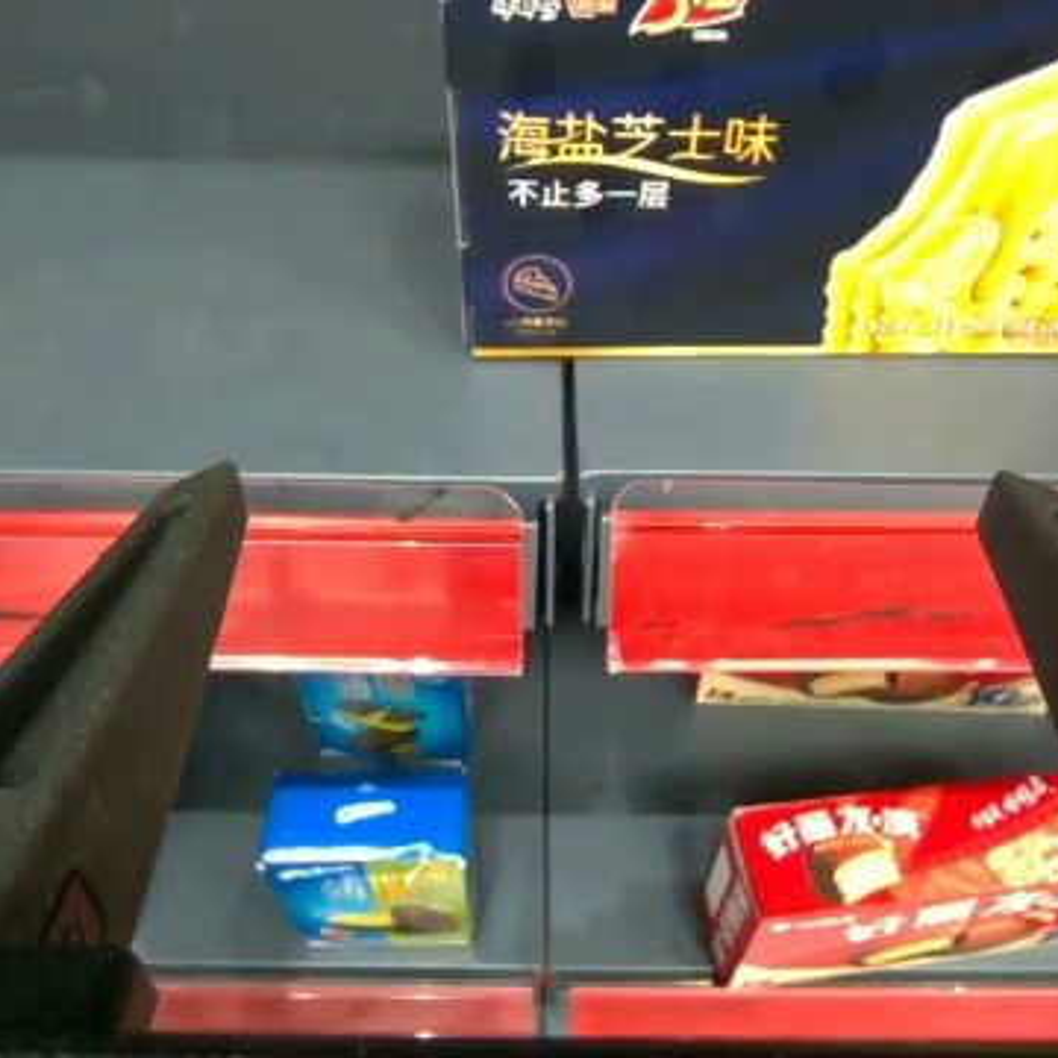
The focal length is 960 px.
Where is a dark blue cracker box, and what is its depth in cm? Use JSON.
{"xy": [362, 865], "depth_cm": 44.9}
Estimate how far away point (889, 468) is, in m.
0.22
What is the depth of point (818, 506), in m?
0.22
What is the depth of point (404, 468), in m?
0.22
